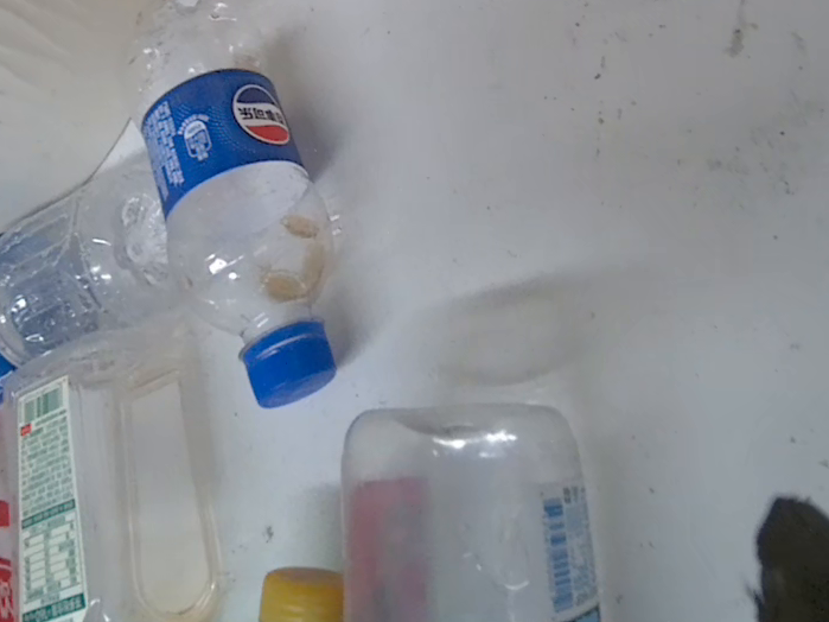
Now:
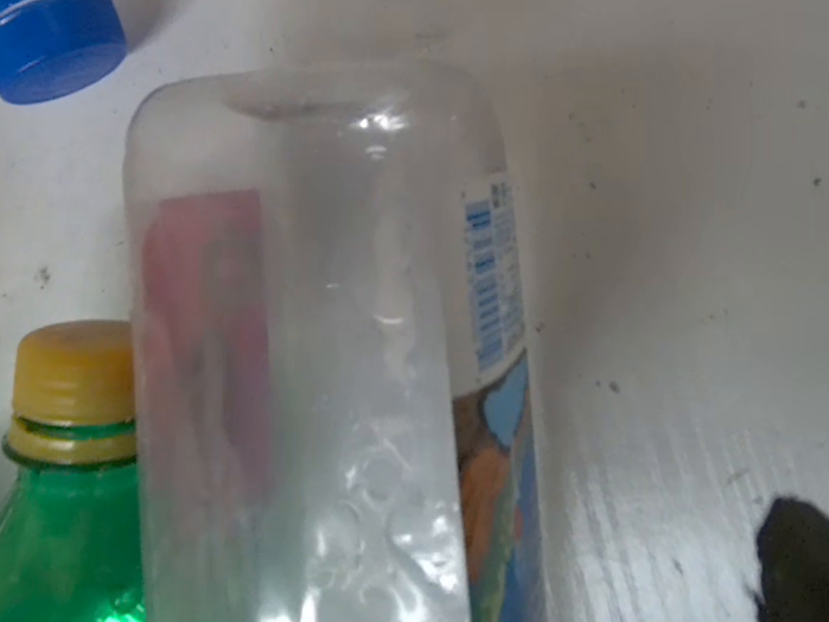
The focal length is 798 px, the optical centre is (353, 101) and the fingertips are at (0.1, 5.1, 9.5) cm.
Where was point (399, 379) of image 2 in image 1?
[506, 616]
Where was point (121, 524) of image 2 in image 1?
out of view
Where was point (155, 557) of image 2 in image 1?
out of view
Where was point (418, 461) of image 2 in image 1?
out of view
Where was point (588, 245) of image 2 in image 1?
[649, 535]
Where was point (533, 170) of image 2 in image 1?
[599, 479]
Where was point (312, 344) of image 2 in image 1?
[454, 590]
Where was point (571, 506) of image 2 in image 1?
out of view
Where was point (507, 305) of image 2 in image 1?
[577, 571]
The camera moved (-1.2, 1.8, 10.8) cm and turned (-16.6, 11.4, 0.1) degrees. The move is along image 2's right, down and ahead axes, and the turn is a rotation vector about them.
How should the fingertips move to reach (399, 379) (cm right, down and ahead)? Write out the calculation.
Same point in image 1: (506, 616)
Lens distortion: small
With the camera's turn undone = (506, 616) rotated by (16.6, -11.4, -0.1) degrees = (336, 328)
Parallax in x = 336 - 399 = -63 px
Pixels from centre = 336 - 353 = -17 px
Depth = (focal length × move right - pixels from centre × move ahead) / parallax = (798 × (-1.2) - (-17) × 10.8) / (-63) = (-957.6 - (-183.6)) / (-63) = -774 / (-63) = 12.3 cm
Right of the camera ≈ 0.7 cm
Down from the camera ≈ 4.0 cm
Offset = (right, down, depth) - fingertips = (0.7, 4.0, 12.3) - (0.1, 5.1, 9.5) = (0.6, -1.1, 2.8) cm
Between the fingers? no
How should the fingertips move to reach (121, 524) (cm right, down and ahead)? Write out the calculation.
Same point in image 1: out of view, so can't triangulate
Depth ≈ 15.3 cm
Right of the camera ≈ -4.5 cm
Down from the camera ≈ 7.6 cm
Offset = (right, down, depth) - fingertips = (-4.5, 7.6, 15.3) - (0.1, 5.1, 9.5) = (-4.6, 2.5, 5.8) cm
Between the fingers? no
